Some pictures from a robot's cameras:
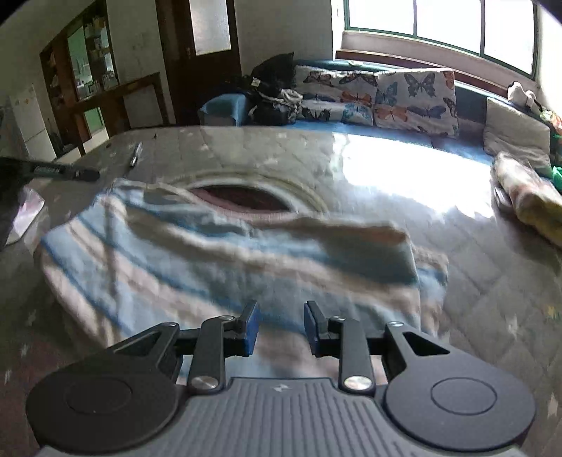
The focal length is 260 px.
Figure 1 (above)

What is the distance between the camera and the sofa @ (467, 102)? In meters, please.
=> 1.23 m
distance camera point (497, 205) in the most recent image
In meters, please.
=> 0.28 m
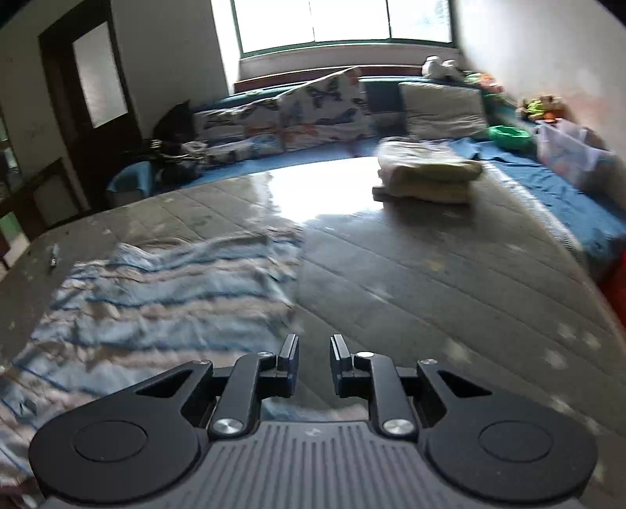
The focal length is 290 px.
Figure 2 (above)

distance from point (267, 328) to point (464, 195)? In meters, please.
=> 0.32 m
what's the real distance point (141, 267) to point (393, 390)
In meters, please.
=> 0.39 m
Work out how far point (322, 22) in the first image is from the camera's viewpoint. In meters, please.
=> 1.38 m
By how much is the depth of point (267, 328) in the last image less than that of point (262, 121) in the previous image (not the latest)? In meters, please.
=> 1.15 m
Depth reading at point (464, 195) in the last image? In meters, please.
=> 0.36 m
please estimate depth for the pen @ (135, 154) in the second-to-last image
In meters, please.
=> 0.46 m
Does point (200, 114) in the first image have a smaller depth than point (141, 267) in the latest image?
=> No
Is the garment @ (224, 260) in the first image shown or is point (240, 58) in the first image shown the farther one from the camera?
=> Point (240, 58) in the first image shown
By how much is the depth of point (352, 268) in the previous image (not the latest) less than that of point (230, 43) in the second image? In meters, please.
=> 1.51 m
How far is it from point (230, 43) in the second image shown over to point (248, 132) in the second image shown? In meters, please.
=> 0.99 m
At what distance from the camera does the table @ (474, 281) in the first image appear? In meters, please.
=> 0.20 m
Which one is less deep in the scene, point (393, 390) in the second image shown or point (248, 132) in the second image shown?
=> Point (393, 390) in the second image shown
